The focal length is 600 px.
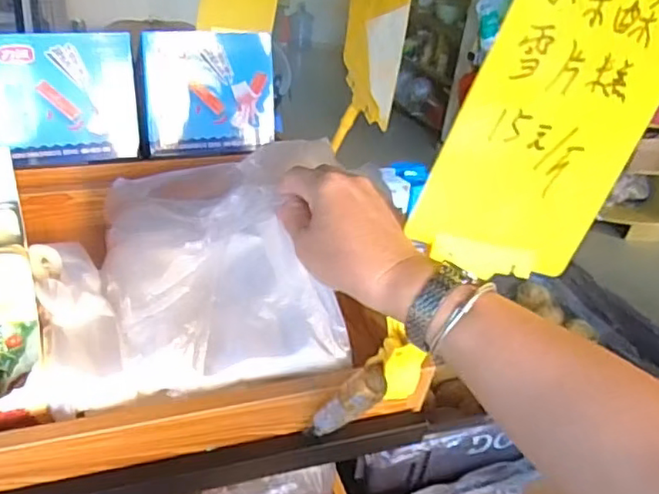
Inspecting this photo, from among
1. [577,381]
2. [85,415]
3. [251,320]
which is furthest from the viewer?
[251,320]

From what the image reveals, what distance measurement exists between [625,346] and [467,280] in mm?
874

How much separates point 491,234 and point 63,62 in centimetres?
51.1

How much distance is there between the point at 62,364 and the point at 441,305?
28.0 cm

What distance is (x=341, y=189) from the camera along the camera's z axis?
39.9 centimetres

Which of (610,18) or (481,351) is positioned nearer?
(481,351)

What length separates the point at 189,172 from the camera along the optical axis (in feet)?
1.89

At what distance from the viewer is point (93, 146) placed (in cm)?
68.2

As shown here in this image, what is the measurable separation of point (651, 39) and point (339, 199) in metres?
0.23

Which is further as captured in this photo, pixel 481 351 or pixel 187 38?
pixel 187 38

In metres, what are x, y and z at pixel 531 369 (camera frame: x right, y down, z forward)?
(0.102, 0.062, 0.324)

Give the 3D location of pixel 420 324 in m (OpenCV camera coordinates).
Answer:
(0.051, 0.044, 0.356)

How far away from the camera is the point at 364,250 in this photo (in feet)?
1.23

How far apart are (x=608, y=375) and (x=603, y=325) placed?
3.054 ft

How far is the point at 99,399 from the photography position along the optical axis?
44.8 centimetres

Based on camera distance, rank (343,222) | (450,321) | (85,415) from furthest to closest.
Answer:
(85,415) > (343,222) > (450,321)

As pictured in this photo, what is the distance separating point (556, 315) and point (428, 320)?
0.94 m

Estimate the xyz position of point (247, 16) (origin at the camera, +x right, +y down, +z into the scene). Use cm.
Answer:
(-14.7, -40.7, 102.7)

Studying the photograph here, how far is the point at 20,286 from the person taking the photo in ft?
1.40

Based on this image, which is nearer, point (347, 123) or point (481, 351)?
point (481, 351)

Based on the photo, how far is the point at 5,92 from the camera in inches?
24.52

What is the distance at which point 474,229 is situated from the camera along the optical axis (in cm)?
43.0

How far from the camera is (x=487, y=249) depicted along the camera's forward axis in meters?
0.44
